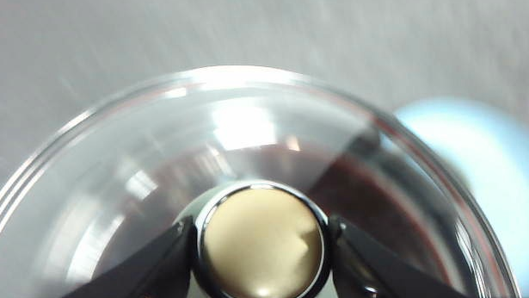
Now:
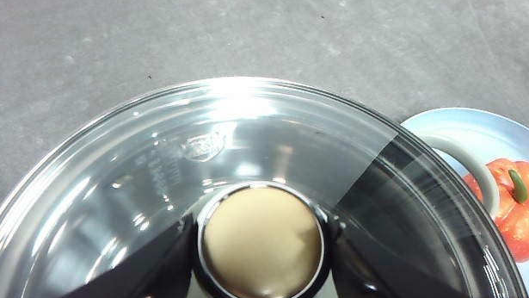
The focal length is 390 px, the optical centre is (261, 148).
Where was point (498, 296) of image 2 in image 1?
[475, 289]
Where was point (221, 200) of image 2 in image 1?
moved
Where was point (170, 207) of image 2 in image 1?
hidden
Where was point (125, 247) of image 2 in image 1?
hidden
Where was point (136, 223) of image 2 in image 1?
hidden
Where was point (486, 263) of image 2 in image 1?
[463, 262]
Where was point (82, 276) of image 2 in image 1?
out of view
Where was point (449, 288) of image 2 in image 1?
on the gripper
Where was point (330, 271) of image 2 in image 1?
on the gripper
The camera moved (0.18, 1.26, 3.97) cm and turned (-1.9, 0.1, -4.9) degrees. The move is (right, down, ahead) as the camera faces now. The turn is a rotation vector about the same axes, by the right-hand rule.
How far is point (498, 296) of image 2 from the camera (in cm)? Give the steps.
In image 1: (475, 289)
Lens distortion: small
Corrected for the turn = (475, 289) rotated by (1.9, -0.1, 4.9) degrees = (459, 292)
Parallax in x = 459 - 498 = -39 px
Pixels from centre = 459 - 261 = 198 px
Depth = (focal length · move right - pixels from centre · move ahead) / parallax = (390 · 0.18 - 198 · 3.97) / (-39) = (70.2 - 786.06) / (-39) = -715.86 / (-39) = 18.4 cm
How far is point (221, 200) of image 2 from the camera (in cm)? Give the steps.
In image 1: it moved, so can't triangulate
Depth ≈ 12.7 cm
